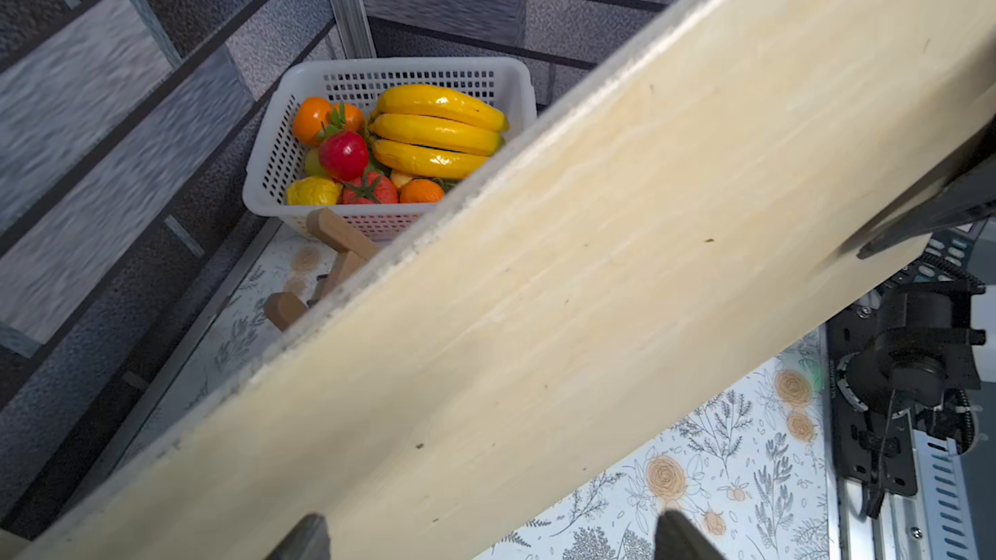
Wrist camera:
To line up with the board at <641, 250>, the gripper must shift right.
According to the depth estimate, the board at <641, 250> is fourteen centimetres from the camera.
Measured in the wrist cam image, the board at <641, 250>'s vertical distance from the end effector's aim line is three centimetres up.
